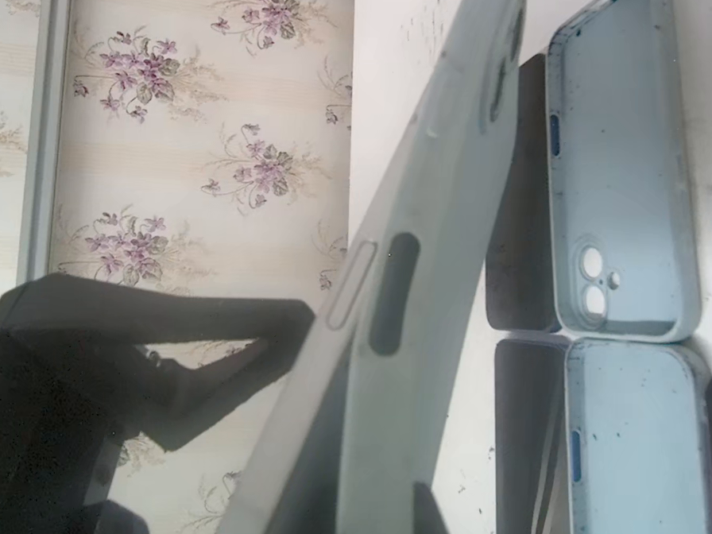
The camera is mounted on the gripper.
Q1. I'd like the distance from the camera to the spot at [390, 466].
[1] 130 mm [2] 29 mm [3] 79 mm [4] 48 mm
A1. 3

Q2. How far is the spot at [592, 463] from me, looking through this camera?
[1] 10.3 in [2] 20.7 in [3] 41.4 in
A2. 1

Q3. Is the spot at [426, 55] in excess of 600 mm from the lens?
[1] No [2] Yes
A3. 1

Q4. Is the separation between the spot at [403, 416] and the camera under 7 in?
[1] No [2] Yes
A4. 2

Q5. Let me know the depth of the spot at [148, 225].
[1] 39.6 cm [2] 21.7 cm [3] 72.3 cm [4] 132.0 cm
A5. 3

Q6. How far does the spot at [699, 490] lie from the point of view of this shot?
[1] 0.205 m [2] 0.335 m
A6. 1

